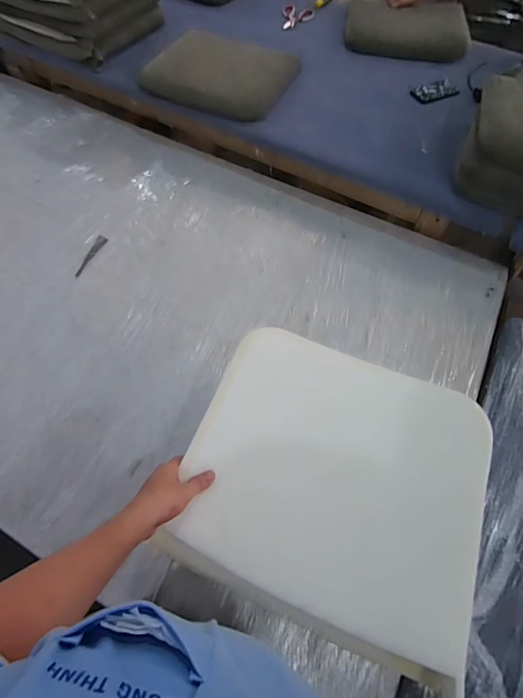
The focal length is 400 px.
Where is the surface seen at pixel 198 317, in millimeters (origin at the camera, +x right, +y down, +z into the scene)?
(-166, -83, 1037)

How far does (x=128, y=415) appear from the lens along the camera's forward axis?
904 mm

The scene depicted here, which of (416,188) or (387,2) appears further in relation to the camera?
(387,2)

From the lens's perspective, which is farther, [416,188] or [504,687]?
[416,188]

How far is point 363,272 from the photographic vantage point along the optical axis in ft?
3.690

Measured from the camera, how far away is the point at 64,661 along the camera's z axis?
235mm

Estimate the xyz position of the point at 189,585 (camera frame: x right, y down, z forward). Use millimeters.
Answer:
(-136, 442, 766)

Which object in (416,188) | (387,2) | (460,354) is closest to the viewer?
(460,354)

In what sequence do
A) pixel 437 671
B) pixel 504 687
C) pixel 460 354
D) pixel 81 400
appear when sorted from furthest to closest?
1. pixel 460 354
2. pixel 81 400
3. pixel 504 687
4. pixel 437 671

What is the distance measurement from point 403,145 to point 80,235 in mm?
1004

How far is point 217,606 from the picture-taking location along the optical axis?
0.755m

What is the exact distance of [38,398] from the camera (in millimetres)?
906

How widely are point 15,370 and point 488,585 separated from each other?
108.4 centimetres

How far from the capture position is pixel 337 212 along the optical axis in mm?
1231

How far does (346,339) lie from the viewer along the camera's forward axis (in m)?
1.015

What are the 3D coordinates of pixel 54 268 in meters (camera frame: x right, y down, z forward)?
(-0.572, -0.223, 1.065)

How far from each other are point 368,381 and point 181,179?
959mm

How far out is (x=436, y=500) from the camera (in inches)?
24.21

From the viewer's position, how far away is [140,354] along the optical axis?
3.180 feet

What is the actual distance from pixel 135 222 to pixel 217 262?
29.3 centimetres

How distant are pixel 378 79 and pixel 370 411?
1329 mm

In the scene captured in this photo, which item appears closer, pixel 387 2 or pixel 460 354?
pixel 460 354

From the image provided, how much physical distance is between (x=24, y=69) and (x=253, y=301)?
4.983ft
